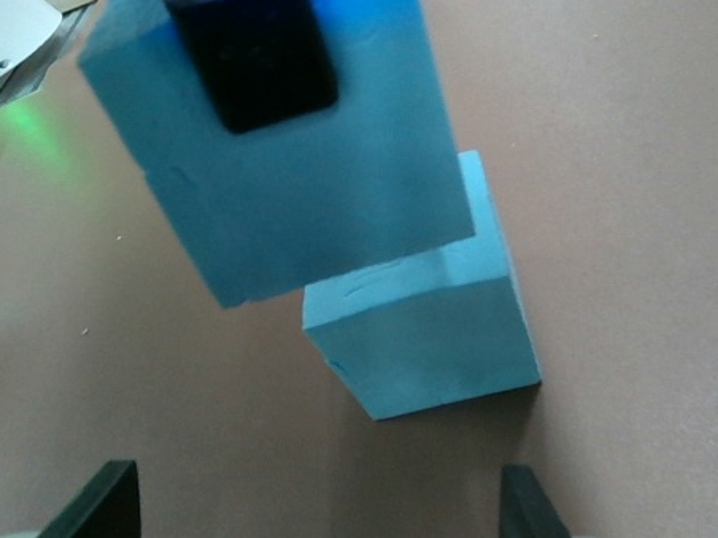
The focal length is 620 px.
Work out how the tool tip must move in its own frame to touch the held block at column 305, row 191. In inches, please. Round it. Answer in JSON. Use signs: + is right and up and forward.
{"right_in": 0, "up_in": 3, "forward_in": -1}
